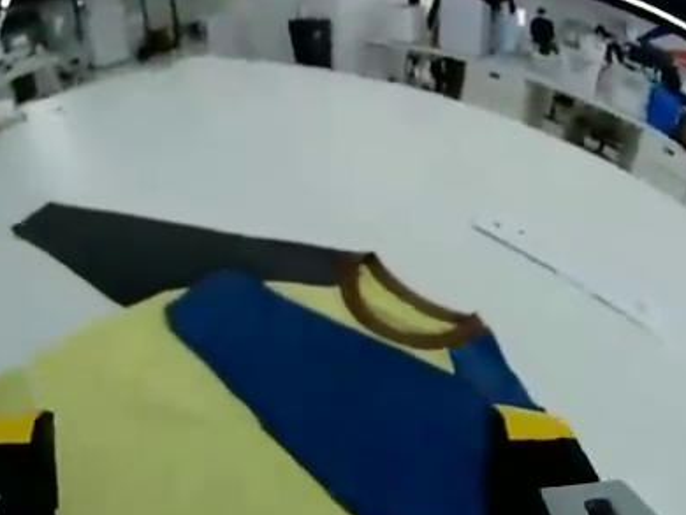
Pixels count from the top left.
Question: what depth is the surface at (192, 50) at
Answer: 577.4 centimeters.

Question: In three-dimensional space, how far apart are the surface at (153, 311) and the surface at (116, 285)?
Answer: 7.7 centimeters.

Question: What is the depth value of the surface at (486, 95)?
Answer: 204.4 centimeters.

Question: In this picture, how far from the camera is the surface at (356, 456)?
Answer: 21.9 centimeters.

Question: How much distance separates the camera from the surface at (220, 120)?
Answer: 72.4 centimeters.

Question: Tell me how far into the scene the surface at (60, 338) sits, measured from the camera.
Answer: 25.9 centimeters.

Question: The surface at (116, 285) — depth?
Answer: 32.2 centimeters.

Question: The surface at (486, 95) and the surface at (356, 456): distance?
Answer: 232.1 centimeters.

